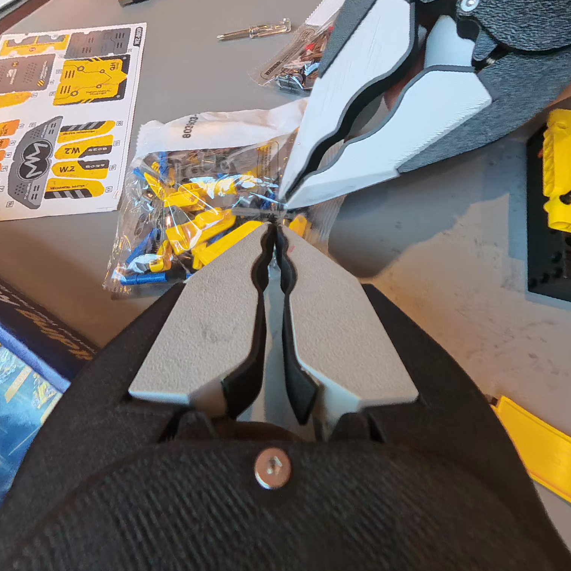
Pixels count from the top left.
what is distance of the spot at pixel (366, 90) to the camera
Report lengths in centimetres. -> 12.8 centimetres
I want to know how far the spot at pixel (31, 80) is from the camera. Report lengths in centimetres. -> 22.1 centimetres
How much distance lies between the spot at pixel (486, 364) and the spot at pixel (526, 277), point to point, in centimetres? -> 5.5 centimetres
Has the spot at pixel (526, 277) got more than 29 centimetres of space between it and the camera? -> no
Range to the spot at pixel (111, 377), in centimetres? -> 6.9 centimetres
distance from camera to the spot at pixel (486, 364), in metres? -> 0.157 metres
